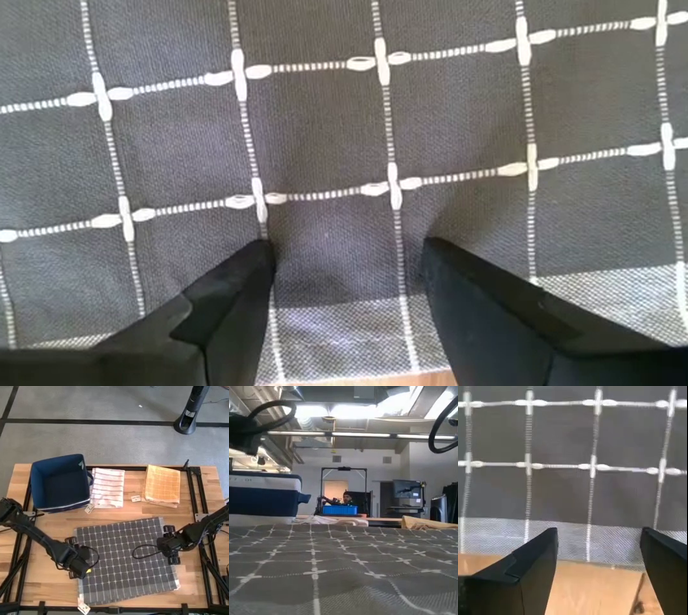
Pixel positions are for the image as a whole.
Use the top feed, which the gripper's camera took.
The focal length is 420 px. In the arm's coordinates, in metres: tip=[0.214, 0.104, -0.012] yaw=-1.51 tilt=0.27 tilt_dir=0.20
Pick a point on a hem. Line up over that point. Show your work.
Hem: at (335, 324)
Where the gripper would land: (347, 264)
Offset right in the image ~ -0.003 m
Offset up in the image ~ -0.016 m
Image right, in the arm's axes = (cos(yaw), sin(yaw)) = (cos(-1.51), sin(-1.51)) = (0.061, -0.998)
Image up, in the arm's axes = (-sin(yaw), cos(yaw)) = (0.998, 0.061)
Move = offset right * image right + offset up * image up = -0.003 * (0.061, -0.998) + (-0.016) * (0.998, 0.061) = (-0.016, 0.002) m
Target = tip + move = (0.214, 0.104) + (-0.016, 0.002) = (0.198, 0.106) m
Length of the move = sqrt((-0.016)**2 + 0.002**2) = 0.016 m
Lined up already (within 0.02 m)? 0.016 < 0.02, so yes
